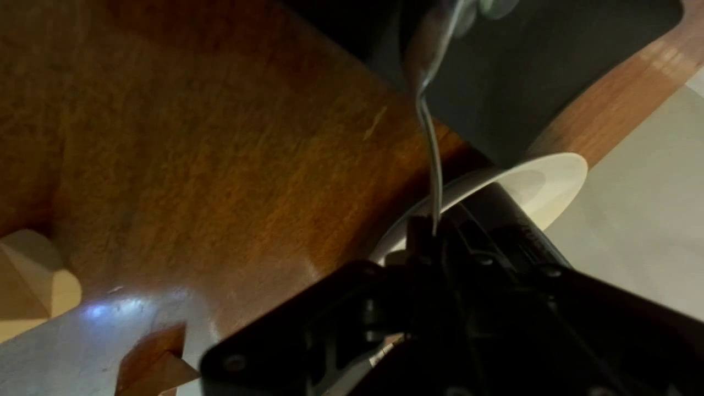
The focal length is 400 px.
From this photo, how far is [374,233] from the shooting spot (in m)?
0.277

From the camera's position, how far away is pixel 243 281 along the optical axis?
242mm

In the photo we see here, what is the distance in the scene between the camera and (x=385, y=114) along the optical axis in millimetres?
186

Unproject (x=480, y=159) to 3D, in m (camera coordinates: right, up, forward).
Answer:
(0.082, 0.026, 0.264)

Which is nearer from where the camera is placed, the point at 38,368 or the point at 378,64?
the point at 378,64

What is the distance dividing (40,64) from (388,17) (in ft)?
0.346

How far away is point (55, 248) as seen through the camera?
13.8 centimetres

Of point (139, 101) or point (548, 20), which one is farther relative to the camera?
point (548, 20)

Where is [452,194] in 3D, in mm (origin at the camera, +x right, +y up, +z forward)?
(56, 3, 230)

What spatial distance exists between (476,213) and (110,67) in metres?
0.220

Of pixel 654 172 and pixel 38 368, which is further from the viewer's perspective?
pixel 654 172

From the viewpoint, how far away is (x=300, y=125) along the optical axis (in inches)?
6.53

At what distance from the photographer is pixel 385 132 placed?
197 millimetres

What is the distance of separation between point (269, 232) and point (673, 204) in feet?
5.395

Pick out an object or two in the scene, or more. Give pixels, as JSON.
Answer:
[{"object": "metal spoon", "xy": [429, 129]}]

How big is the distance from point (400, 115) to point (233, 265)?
121 millimetres

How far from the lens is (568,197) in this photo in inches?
13.10

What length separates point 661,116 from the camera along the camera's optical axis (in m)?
1.365
